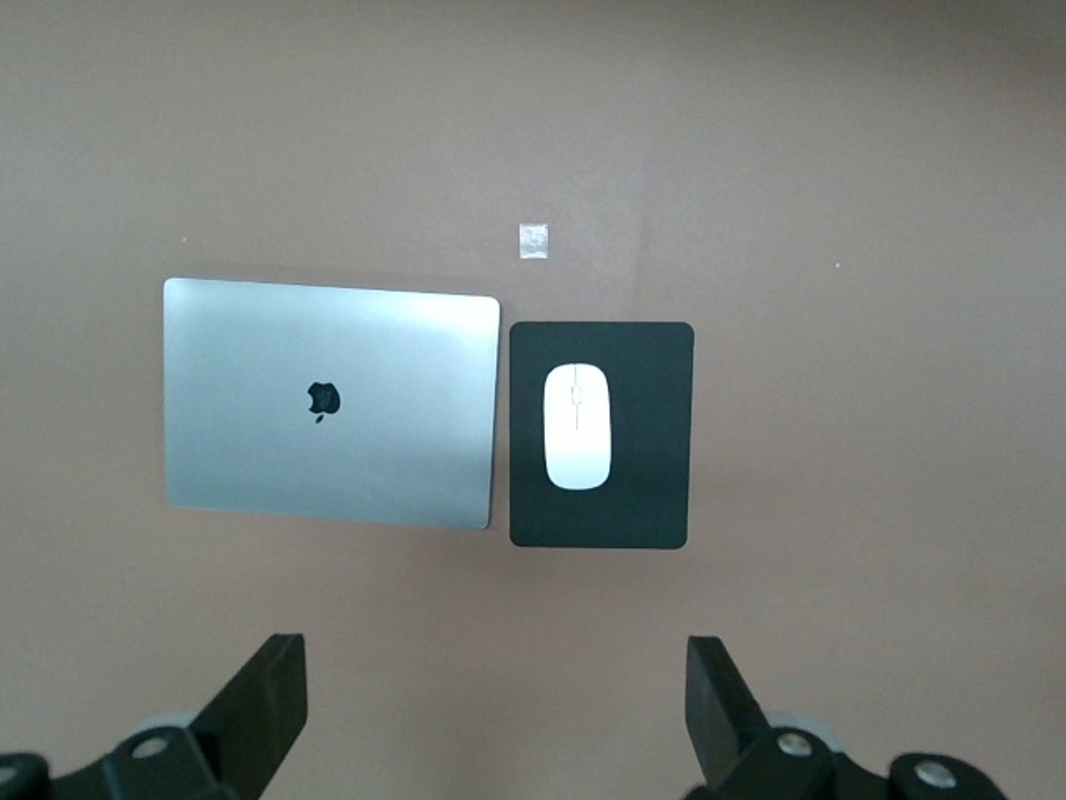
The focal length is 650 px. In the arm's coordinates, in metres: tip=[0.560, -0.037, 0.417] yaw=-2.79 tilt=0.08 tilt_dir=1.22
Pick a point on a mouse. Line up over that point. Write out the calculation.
Mouse: pixel (575, 387)
Where the gripper would land: (551, 406)
Offset right in the picture ≈ 0.022 m
Offset up in the picture ≈ 0.016 m
Picture right, in the arm's axes = (cos(yaw), sin(yaw)) = (cos(-2.79), sin(-2.79)) = (-0.939, -0.344)
Picture up, in the arm's axes = (-sin(yaw), cos(yaw)) = (0.344, -0.939)
Move = offset right × picture right + offset up × picture up = 0.022 × (-0.939, -0.344) + 0.016 × (0.344, -0.939) = (-0.015, -0.023) m
New position = tip + move = (0.560, -0.037) + (-0.015, -0.023) = (0.545, -0.060) m
Distance to move = √((-0.015)² + (-0.023)²) = 0.027 m
Lined up already (within 0.02 m)? 0.027 ≥ 0.02, so no
